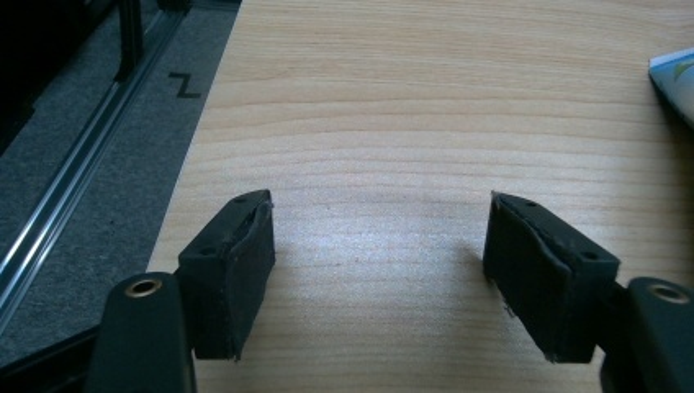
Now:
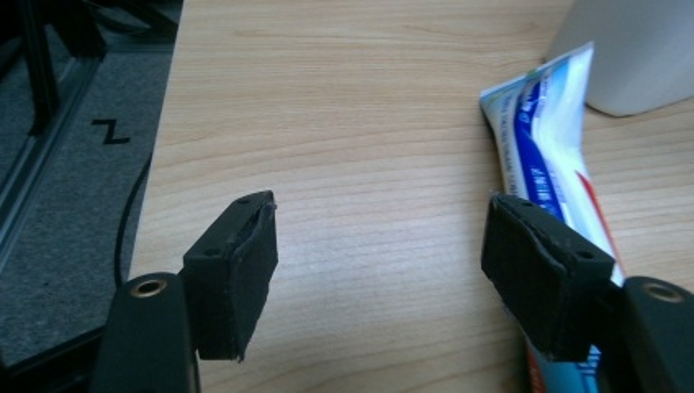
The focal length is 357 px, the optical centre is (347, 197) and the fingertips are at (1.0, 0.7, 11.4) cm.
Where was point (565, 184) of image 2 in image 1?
out of view
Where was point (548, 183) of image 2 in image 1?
out of view
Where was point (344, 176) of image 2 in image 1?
[450, 149]
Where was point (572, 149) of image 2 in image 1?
out of view
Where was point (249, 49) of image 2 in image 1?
out of view
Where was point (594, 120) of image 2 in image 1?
out of view
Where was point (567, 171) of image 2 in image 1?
out of view
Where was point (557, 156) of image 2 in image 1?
out of view
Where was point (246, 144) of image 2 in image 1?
[324, 92]
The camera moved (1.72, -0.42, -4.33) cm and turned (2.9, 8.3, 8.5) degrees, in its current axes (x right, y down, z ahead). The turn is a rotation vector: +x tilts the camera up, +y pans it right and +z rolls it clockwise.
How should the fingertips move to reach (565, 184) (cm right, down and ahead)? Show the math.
In image 1: out of view, so can't triangulate
Depth by eye: about 14.1 cm
Right of the camera = (x - centre x) * depth / focal length = (565 - 347) * 14.1 / 357 = 8.6 cm
Down from the camera = (y - centre y) * depth / focal length = (184 - 197) * 14.1 / 357 = -0.5 cm
Offset = (right, down, depth) - fingertips = (8.6, -0.5, 14.1) - (1.0, 0.7, 11.4) = (7.6, -1.2, 2.7) cm
Between the fingers? no
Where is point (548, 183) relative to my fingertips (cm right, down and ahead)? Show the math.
In image 1: out of view, so can't triangulate
Depth by eye: about 13.7 cm
Right of the camera = (x - centre x) * depth / focal length = (548 - 347) * 13.7 / 357 = 7.7 cm
Down from the camera = (y - centre y) * depth / focal length = (183 - 197) * 13.7 / 357 = -0.5 cm
Offset = (right, down, depth) - fingertips = (7.7, -0.5, 13.7) - (1.0, 0.7, 11.4) = (6.7, -1.2, 2.3) cm
Between the fingers? no
